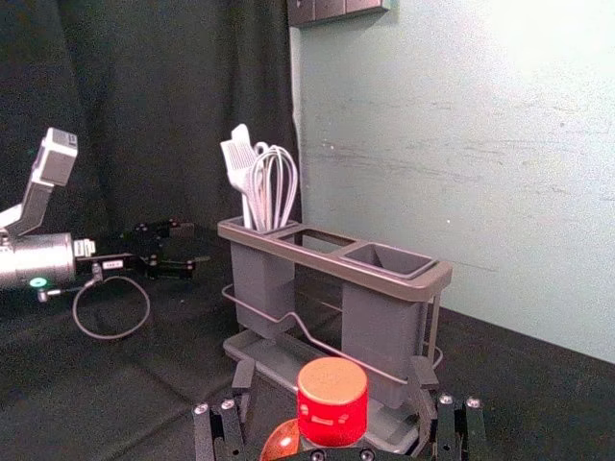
Measured from the camera, the red cap located at (331, 401) is fourteen centimetres away.
The depth of the spot at (405, 180) is eighty-five centimetres.
The spot at (233, 100) has a depth from the camera of ninety-three centimetres.
The distance between the camera and the spot at (228, 255) comes out to seventy-five centimetres.
The straight-line distance between the spot at (204, 346) and the spot at (388, 152) is sixty centimetres.
